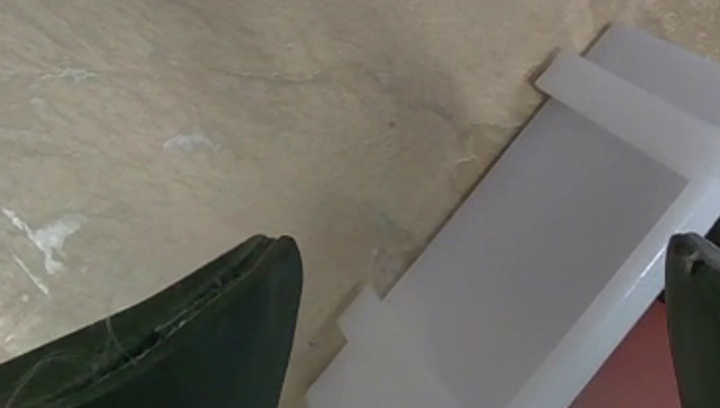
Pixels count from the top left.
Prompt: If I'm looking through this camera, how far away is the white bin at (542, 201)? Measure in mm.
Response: around 223 millimetres

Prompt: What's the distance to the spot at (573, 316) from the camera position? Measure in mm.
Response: around 190 millimetres

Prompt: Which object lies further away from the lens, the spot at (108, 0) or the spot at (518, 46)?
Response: the spot at (518, 46)

